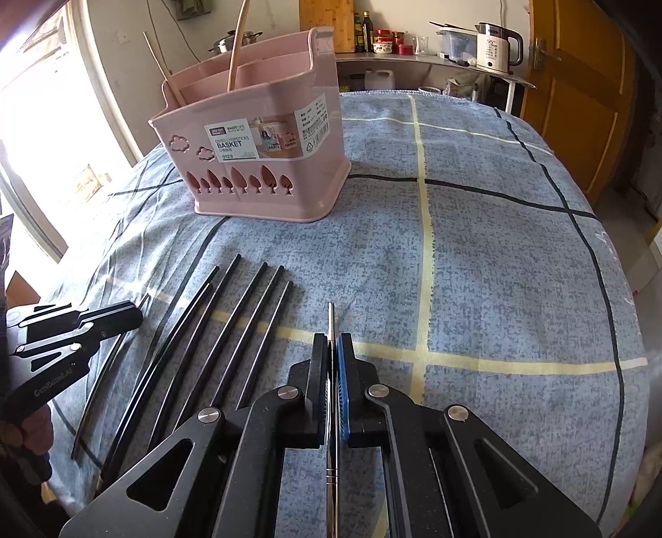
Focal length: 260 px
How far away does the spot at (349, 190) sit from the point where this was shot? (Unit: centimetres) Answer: 20.8 centimetres
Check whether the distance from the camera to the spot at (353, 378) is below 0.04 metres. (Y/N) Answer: N
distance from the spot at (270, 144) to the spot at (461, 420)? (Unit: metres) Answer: 0.175 metres
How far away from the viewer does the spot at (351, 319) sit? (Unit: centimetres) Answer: 13.9 centimetres
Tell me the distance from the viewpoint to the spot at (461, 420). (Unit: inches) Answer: 2.4 inches
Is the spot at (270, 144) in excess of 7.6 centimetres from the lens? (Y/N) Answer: Y
